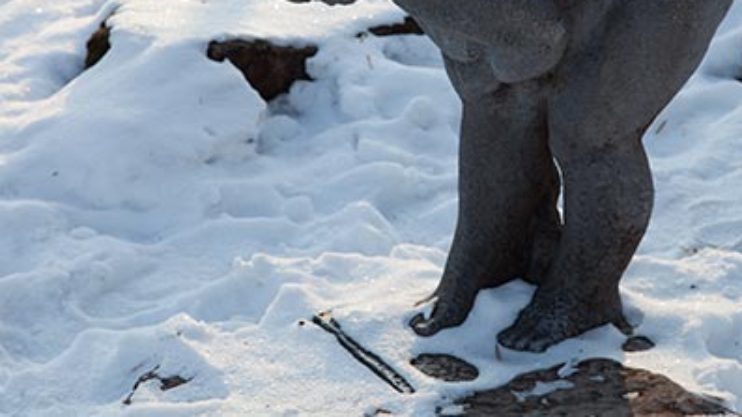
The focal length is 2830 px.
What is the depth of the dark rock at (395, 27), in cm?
1014.8
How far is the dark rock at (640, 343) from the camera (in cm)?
628.1
